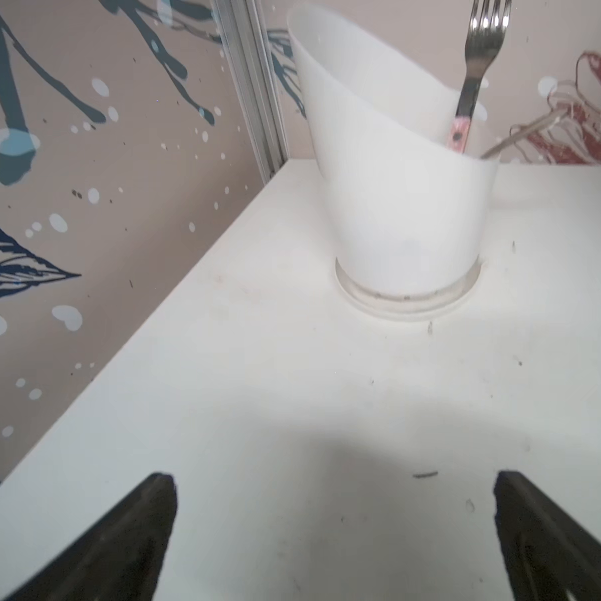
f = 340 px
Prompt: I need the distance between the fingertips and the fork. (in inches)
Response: About 10.4 inches.

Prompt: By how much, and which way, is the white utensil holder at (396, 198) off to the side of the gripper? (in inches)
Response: Right 1.3 inches.

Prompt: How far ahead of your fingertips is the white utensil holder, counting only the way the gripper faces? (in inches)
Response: About 4.8 inches.

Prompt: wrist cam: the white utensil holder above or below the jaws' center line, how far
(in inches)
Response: Up 1.9 inches.

